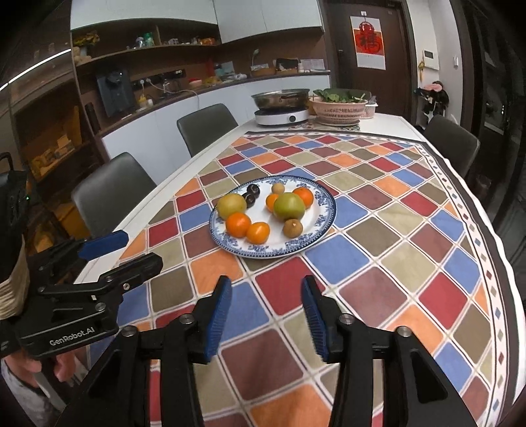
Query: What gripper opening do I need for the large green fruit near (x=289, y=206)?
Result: around 4.7 cm
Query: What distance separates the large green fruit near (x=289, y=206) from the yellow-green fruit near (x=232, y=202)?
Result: around 9.4 cm
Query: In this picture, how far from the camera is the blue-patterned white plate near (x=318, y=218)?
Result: around 31.1 cm
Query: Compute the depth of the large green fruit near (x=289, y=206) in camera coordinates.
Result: around 29.2 cm
